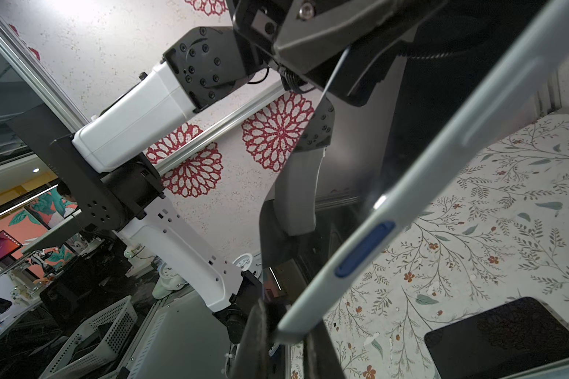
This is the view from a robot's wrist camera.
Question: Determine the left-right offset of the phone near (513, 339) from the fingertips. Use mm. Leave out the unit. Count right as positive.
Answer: +273

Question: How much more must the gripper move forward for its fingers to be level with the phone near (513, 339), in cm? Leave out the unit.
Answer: 12.7

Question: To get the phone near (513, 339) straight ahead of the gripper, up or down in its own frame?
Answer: down

